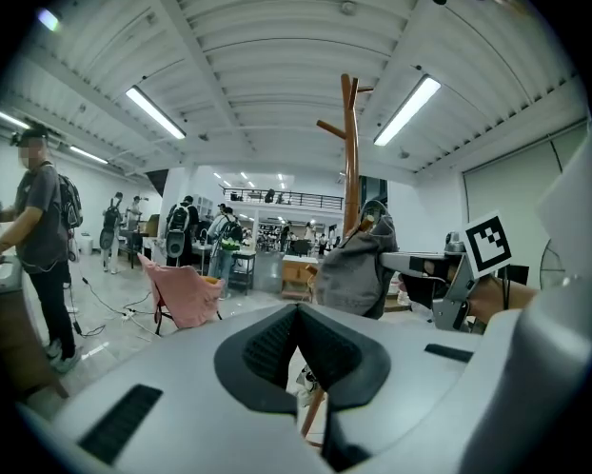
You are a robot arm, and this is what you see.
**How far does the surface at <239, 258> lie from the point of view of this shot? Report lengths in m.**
2.75

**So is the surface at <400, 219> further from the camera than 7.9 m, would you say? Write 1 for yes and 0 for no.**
0

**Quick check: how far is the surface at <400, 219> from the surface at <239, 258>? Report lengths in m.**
4.28

